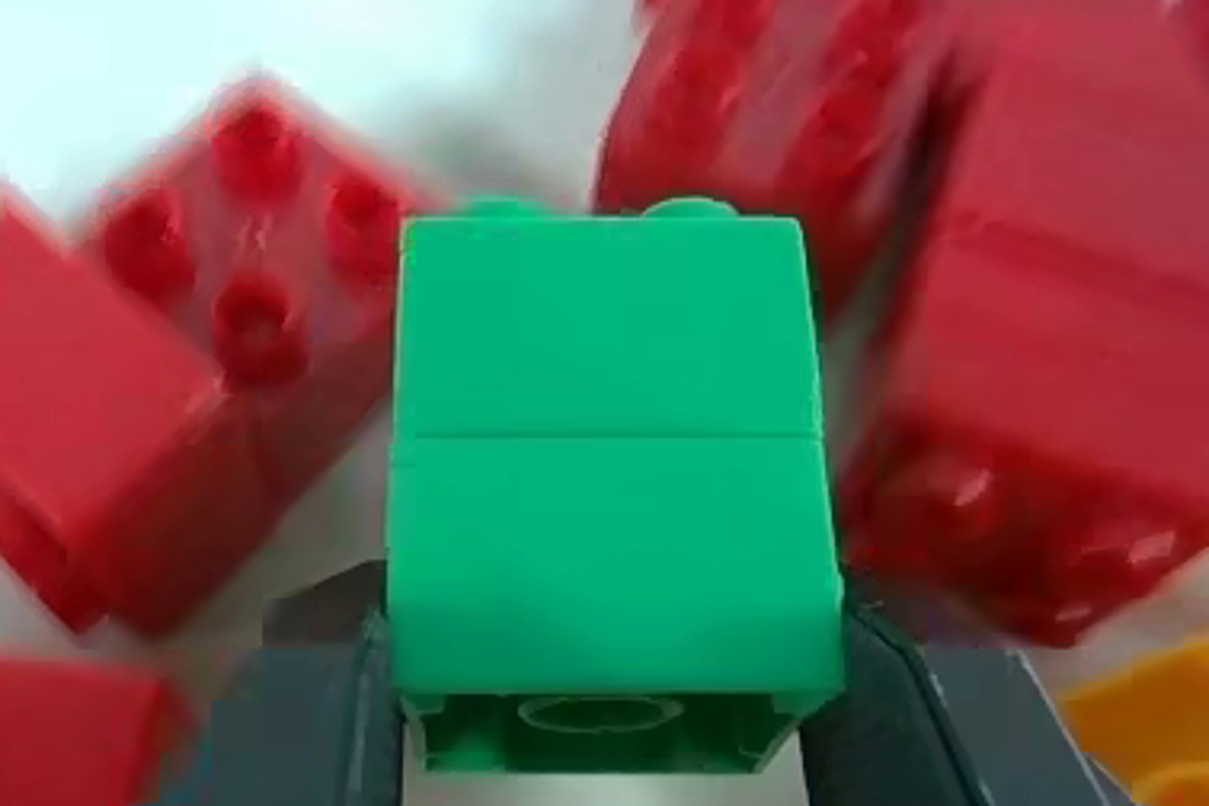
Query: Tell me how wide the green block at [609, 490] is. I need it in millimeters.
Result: About 31 millimetres.
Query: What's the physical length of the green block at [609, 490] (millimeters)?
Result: About 43 millimetres.
